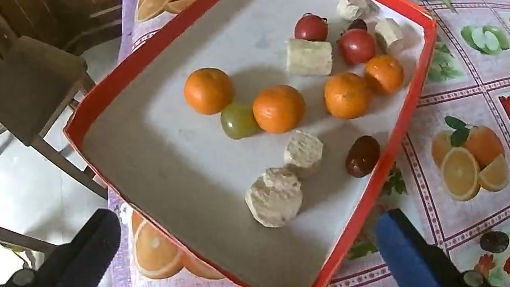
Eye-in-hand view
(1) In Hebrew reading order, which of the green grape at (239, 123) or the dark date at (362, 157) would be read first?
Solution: the dark date
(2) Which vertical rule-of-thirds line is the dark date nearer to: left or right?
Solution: right
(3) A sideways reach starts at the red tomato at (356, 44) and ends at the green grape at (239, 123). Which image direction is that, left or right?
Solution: left
